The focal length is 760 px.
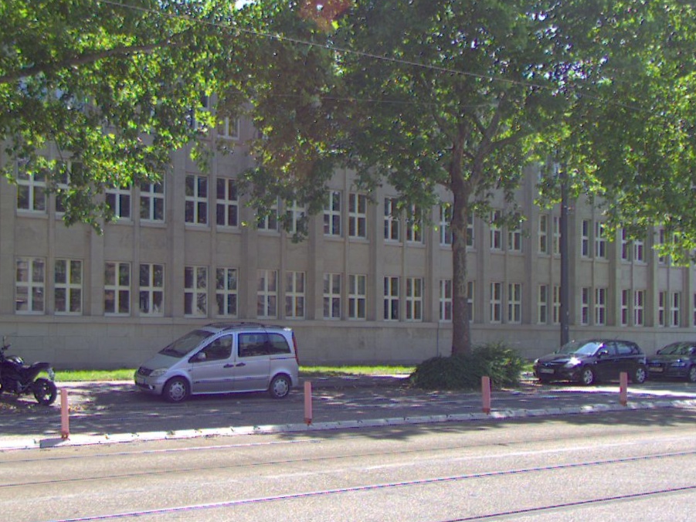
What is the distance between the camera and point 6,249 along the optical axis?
24771mm

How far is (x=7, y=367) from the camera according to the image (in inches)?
621

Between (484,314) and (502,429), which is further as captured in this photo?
(484,314)

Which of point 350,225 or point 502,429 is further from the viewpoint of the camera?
point 350,225

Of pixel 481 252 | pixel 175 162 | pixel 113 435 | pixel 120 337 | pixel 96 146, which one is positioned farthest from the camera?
pixel 481 252

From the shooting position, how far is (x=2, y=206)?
2481cm

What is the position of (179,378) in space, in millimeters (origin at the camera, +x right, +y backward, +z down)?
(-3970, -17463, 2667)

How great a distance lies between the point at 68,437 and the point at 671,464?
7.06 m

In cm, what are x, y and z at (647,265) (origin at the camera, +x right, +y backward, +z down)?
(1653, -4713, 38)

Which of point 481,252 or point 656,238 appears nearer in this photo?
point 481,252

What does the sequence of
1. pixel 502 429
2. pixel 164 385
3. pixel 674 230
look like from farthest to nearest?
1. pixel 674 230
2. pixel 164 385
3. pixel 502 429

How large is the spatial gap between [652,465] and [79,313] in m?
21.5

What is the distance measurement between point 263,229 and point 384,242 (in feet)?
21.2

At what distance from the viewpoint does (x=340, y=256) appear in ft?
112

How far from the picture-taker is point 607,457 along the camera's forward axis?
30.3 ft

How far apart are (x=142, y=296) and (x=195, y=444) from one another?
20.0m

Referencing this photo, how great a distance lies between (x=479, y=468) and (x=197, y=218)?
75.3 feet

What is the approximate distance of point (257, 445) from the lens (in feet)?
30.0

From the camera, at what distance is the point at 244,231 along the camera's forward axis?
3081 centimetres

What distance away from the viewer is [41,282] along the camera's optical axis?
25.9 meters

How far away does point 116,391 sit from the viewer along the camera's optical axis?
55.7 feet

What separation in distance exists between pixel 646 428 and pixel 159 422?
717cm

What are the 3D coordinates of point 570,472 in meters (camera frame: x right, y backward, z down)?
(2.21, -8.15, 2.07)
